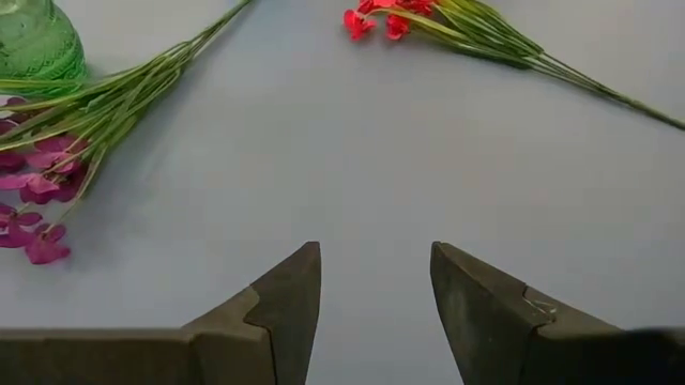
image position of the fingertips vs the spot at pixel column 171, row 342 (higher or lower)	Higher.
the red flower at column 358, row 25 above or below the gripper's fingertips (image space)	Above.
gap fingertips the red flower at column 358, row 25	27.6 cm.
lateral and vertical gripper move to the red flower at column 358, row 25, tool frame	Right: 0.1 cm / up: 9.5 cm.
